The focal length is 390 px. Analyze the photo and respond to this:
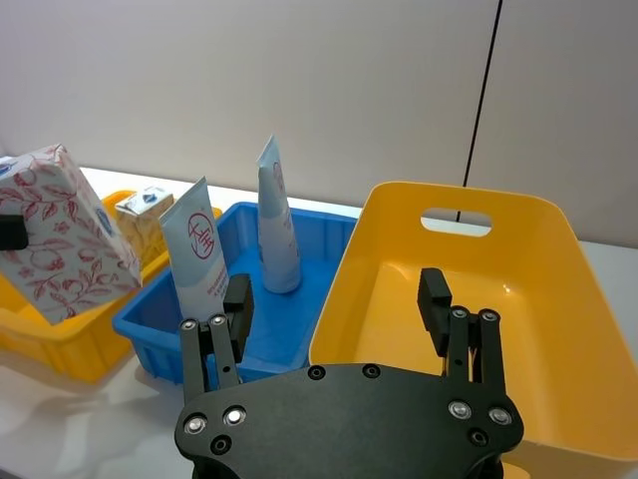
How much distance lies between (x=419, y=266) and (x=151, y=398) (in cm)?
30.3

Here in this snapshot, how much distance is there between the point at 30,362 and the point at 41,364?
12mm

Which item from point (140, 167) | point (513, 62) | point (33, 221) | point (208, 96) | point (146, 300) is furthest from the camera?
point (140, 167)

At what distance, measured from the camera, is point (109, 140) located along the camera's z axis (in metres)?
0.712

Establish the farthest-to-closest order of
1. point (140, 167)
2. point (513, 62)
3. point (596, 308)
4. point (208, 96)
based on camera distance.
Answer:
point (140, 167) > point (208, 96) > point (513, 62) > point (596, 308)

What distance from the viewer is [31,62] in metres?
0.673

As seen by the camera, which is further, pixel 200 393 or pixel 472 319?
pixel 472 319

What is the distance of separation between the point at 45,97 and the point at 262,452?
839mm

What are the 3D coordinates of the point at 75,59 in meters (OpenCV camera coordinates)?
(-0.404, -0.293, 0.638)

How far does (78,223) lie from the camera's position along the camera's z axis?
21.6 cm

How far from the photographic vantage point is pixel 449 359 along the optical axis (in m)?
0.134

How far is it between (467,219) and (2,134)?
93.0cm

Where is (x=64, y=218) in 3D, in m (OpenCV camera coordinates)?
(-0.140, -0.011, 0.212)

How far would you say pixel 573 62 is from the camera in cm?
41.5

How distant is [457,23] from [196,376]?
1.507 ft

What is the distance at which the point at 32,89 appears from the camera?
0.707 m

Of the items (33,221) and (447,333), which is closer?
(447,333)

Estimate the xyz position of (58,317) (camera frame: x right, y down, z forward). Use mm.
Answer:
(-169, 52, 249)

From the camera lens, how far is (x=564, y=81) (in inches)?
16.75

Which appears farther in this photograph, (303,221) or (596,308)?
(303,221)

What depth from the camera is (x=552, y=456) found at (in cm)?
17.9

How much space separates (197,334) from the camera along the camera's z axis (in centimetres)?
14.4

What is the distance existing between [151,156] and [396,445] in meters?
0.714
